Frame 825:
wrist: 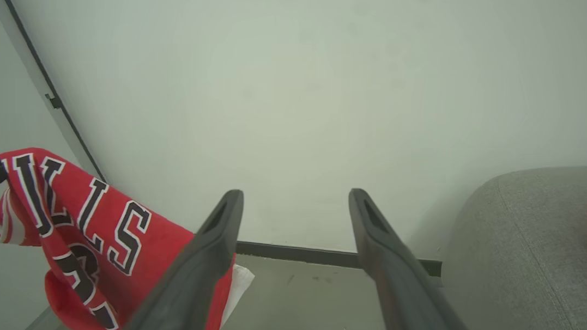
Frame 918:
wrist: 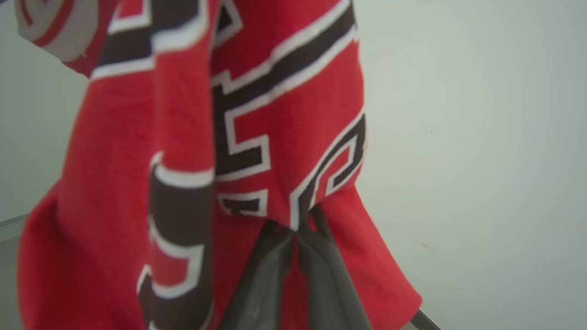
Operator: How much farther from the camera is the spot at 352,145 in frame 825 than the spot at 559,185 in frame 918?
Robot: 16.6 cm.
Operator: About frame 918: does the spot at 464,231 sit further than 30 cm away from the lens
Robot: Yep.
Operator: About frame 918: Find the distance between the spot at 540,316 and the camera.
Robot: 36.2 cm.
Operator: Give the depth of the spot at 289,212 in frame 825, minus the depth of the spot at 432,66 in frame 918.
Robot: 21.0 cm.
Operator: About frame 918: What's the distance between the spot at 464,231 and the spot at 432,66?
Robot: 27.5 cm.
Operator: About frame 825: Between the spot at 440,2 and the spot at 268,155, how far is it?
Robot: 38.4 cm.
